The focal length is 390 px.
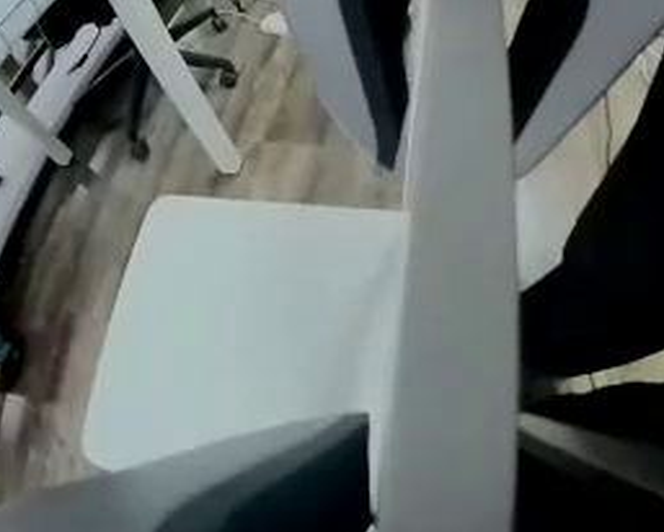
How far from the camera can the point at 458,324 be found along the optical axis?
7.4 centimetres

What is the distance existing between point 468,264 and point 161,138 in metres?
1.354

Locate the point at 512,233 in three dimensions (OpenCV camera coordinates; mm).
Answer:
(39, -7, 78)

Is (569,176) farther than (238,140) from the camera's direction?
No

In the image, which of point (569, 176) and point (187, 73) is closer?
point (187, 73)

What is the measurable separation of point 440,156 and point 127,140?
1.426 meters

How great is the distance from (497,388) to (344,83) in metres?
0.088

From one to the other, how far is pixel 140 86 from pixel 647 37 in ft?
4.647

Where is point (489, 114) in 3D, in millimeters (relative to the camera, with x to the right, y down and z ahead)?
(40, -39, 89)

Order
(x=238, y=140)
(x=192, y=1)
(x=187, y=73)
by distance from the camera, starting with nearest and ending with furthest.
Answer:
(x=187, y=73)
(x=238, y=140)
(x=192, y=1)

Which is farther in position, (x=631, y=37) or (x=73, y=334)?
(x=73, y=334)

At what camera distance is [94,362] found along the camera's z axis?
3.249 feet

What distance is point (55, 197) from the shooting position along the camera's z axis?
4.043 ft

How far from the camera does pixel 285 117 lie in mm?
1151

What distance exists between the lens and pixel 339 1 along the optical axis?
0.268 ft

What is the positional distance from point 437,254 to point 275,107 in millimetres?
1218

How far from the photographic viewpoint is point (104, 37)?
1.328 m

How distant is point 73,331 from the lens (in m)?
1.036

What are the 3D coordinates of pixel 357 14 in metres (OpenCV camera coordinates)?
(0.004, -0.062, 0.084)

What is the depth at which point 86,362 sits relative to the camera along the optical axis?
99.6cm

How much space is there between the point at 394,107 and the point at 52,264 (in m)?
1.361

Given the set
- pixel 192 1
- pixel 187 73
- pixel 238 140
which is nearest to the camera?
pixel 187 73

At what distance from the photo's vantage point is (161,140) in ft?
3.993
